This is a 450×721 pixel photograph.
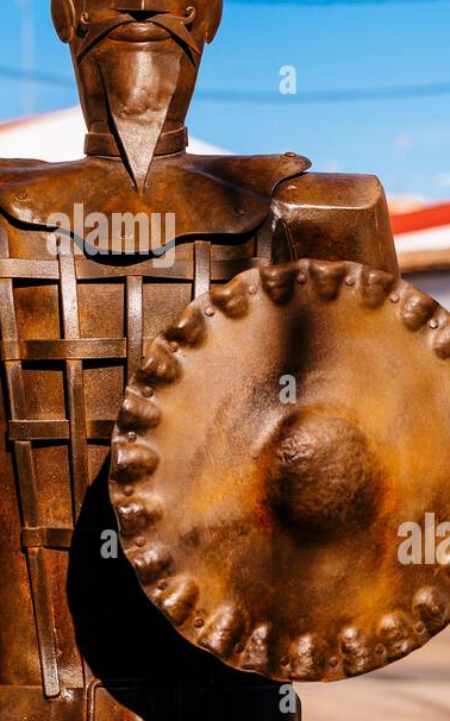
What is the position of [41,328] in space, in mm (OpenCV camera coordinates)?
(-315, -54, 2564)

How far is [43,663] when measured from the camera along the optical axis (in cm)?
249

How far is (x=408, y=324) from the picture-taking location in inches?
91.1

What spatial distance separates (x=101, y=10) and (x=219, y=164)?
13.7 inches

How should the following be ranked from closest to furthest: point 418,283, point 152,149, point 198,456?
point 198,456
point 152,149
point 418,283

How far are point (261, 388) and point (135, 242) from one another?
0.43 meters

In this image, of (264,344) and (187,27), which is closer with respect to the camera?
(264,344)

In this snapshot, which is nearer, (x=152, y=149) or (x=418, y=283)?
(x=152, y=149)

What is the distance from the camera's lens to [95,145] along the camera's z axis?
2680 mm

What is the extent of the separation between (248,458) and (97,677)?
0.51 m

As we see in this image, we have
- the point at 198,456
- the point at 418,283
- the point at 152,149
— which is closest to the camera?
the point at 198,456

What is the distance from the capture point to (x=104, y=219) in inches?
101

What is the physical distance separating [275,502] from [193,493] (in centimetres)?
13

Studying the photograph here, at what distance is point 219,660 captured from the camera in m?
2.38

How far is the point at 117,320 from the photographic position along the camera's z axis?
2.56 m

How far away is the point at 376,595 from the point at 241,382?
381mm

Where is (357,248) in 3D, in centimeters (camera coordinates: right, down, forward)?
(23, -20, 265)

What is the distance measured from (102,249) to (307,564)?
2.14ft

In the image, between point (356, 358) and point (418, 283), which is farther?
point (418, 283)

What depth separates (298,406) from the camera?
2266 mm

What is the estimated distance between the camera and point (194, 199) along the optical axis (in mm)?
2605

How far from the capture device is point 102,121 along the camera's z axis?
2.65 meters

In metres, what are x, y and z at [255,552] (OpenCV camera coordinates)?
(0.04, 0.29, 2.26)
